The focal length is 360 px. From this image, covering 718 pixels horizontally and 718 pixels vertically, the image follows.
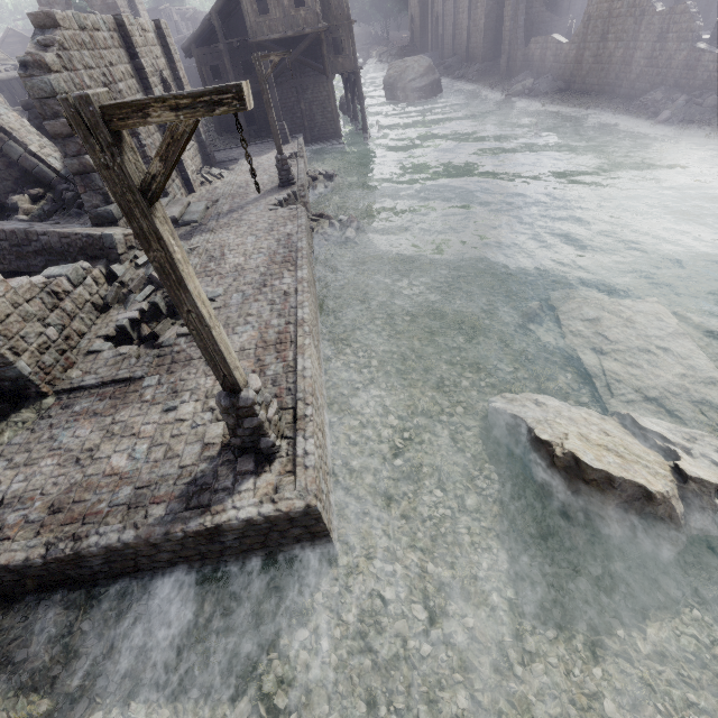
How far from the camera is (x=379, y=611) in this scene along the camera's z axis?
18.2 ft

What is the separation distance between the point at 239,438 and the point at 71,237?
9.60 metres

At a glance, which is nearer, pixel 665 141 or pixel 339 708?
pixel 339 708

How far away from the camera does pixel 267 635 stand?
17.6ft

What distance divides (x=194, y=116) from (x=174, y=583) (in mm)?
6602

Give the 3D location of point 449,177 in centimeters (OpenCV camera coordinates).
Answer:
(537, -1077, 2134)

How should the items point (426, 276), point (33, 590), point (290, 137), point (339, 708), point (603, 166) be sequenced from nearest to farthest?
point (339, 708) < point (33, 590) < point (426, 276) < point (603, 166) < point (290, 137)

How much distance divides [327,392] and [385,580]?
14.4ft

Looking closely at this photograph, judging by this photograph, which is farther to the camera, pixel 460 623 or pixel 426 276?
pixel 426 276

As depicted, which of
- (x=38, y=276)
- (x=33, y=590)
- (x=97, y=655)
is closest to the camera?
(x=97, y=655)

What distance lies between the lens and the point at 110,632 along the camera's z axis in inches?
213

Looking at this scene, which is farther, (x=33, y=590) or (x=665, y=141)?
(x=665, y=141)

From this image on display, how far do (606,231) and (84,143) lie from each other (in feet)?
55.4

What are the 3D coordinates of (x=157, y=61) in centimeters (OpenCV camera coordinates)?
(-974, -1440, 1736)

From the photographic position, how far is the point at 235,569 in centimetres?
603

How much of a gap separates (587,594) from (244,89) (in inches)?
308

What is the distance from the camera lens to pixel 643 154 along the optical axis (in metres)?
19.3

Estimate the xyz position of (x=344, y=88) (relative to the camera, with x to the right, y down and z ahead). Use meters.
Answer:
(-1.33, -25.66, 34.00)

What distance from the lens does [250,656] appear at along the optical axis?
5.20m

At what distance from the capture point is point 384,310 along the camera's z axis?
11.6 m

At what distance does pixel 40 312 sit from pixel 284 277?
225 inches

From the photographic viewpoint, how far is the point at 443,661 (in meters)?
5.08

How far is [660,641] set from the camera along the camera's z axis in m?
5.10
